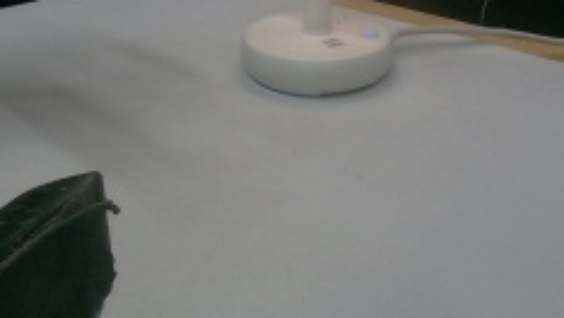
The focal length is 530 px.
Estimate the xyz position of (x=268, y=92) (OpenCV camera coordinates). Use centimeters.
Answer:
(-0.9, -4.8, 38.1)

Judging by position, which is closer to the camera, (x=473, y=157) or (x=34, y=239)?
(x=34, y=239)

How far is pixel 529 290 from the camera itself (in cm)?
21.5

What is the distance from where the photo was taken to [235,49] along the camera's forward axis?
1.491 feet

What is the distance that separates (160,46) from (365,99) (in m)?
0.196

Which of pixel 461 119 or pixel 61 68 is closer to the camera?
pixel 461 119

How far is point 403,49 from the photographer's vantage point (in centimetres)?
44.8

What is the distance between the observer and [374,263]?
232 mm

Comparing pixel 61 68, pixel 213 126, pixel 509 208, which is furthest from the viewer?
pixel 61 68

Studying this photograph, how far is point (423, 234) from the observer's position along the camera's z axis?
0.807 feet

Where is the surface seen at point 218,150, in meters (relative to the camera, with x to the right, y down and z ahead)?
(-0.037, -0.005, 0.315)

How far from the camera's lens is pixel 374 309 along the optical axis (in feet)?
0.689

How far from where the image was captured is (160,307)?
0.707ft

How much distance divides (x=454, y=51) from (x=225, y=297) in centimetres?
31.6

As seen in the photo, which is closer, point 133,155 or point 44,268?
point 44,268

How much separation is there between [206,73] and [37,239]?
0.349 metres

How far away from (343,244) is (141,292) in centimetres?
9.1

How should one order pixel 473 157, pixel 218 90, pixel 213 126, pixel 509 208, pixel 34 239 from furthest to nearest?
pixel 218 90 → pixel 213 126 → pixel 473 157 → pixel 509 208 → pixel 34 239

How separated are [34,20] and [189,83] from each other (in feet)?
0.762

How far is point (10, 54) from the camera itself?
45.2cm

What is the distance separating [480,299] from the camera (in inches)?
8.33

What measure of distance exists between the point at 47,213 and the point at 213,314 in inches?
5.76

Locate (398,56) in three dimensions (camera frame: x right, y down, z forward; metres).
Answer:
(0.098, -0.086, 0.434)
